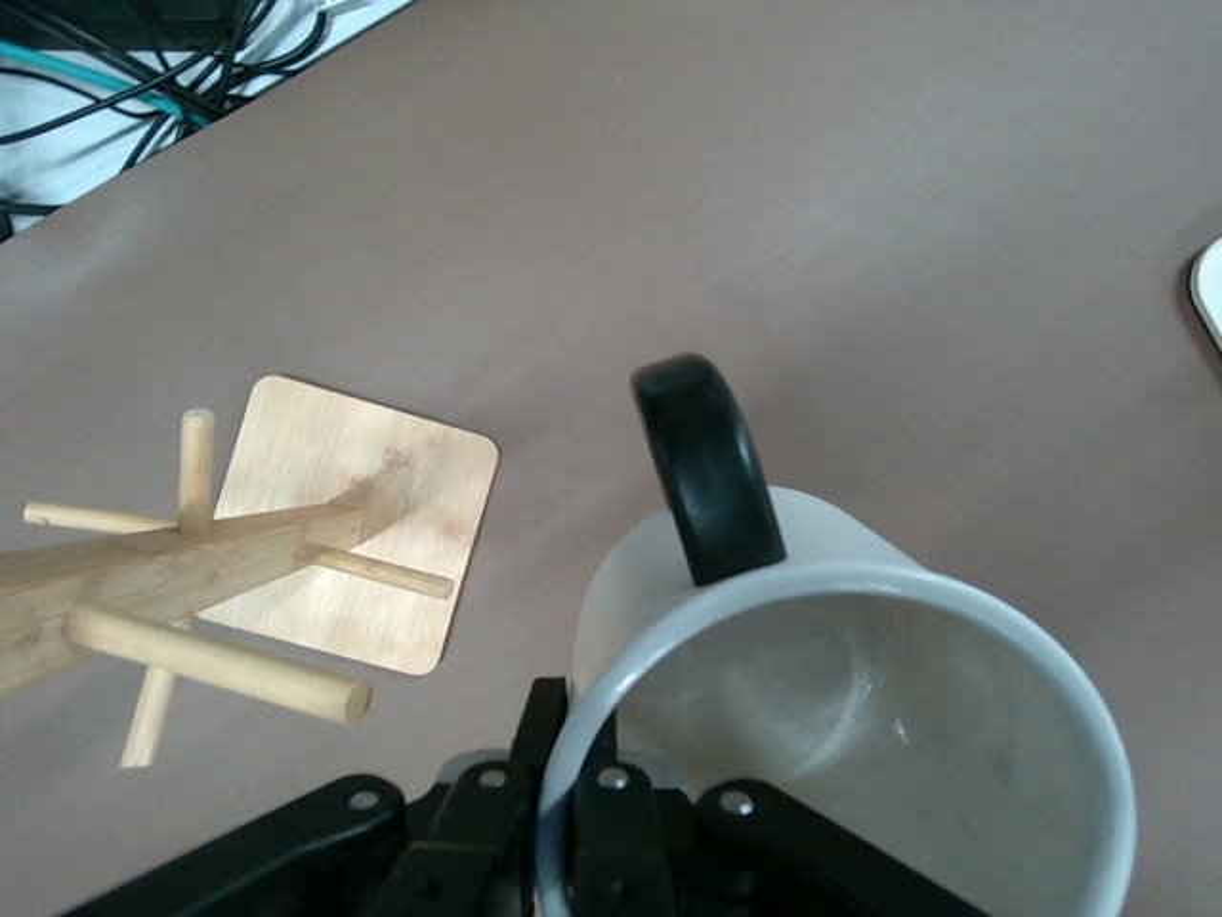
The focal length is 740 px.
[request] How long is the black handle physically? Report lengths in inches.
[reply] 1.5
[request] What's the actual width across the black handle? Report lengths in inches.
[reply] 0.6
